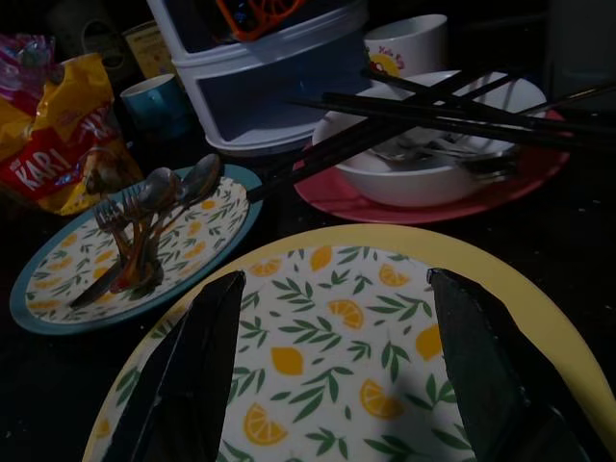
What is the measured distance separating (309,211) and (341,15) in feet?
0.70

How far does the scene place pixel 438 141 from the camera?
27.9 centimetres

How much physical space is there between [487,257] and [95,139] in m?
0.42

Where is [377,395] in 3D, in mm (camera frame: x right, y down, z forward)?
(30, 72, 166)

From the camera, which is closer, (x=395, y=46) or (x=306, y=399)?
(x=306, y=399)

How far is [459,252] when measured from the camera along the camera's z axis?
0.657 feet

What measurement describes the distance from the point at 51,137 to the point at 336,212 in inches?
13.45

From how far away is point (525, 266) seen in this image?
0.20 meters

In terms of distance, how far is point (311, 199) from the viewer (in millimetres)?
281

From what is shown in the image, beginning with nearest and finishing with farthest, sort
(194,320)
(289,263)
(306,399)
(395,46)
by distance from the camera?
(194,320) < (306,399) < (289,263) < (395,46)

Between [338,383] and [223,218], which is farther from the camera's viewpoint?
[223,218]

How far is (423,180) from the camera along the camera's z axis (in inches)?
8.72

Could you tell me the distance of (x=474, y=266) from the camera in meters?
0.19

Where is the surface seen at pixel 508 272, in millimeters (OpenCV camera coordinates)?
(94, 22, 183)

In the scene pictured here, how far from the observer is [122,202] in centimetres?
37.2

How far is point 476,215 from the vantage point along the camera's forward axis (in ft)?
0.80

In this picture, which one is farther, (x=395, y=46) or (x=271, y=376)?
(x=395, y=46)

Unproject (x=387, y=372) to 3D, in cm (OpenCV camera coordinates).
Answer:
(3.5, 6.5, 17.4)

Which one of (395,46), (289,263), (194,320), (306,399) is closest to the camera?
(194,320)

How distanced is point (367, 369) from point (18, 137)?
1.423ft

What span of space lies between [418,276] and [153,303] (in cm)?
16.0

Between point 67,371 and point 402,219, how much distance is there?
230mm

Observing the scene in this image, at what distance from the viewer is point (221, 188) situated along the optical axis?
36.1 centimetres
